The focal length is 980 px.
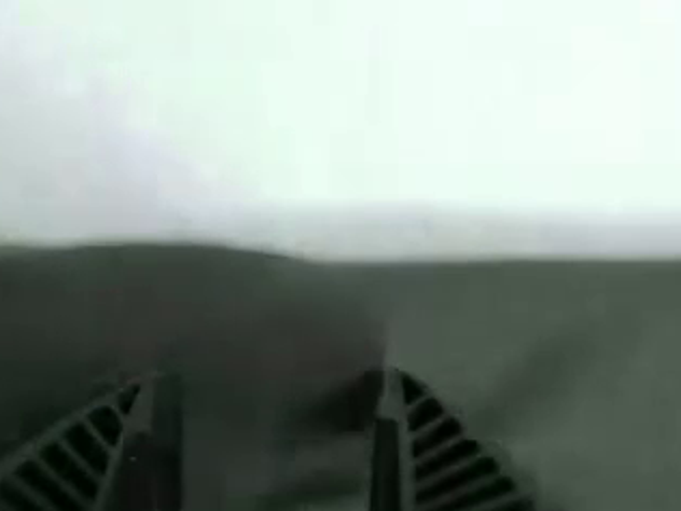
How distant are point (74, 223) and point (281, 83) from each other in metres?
0.035

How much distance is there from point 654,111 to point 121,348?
80 millimetres

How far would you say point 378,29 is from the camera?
0.135 metres

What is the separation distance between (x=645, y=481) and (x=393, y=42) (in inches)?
2.92

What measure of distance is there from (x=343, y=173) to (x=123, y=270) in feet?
0.110

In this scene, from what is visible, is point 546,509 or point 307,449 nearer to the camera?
point 546,509

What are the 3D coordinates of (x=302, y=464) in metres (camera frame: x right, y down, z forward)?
(-0.005, 0.030, 0.141)

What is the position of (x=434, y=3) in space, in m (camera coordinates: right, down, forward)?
(0.012, -0.034, 0.136)

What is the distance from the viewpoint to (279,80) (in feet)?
0.444

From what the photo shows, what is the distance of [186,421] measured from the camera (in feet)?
0.447

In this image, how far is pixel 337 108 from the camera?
0.137 metres

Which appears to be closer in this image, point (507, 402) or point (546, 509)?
point (546, 509)

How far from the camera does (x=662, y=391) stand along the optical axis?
0.490 ft

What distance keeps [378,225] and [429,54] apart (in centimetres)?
2.4

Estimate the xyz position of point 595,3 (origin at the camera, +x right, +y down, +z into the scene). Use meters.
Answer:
(0.034, -0.034, 0.138)

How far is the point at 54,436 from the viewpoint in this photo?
110mm

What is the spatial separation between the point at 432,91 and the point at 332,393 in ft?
0.145

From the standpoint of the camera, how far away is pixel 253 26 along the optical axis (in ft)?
0.438

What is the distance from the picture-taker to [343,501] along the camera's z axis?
144mm

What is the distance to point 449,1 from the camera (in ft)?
0.446
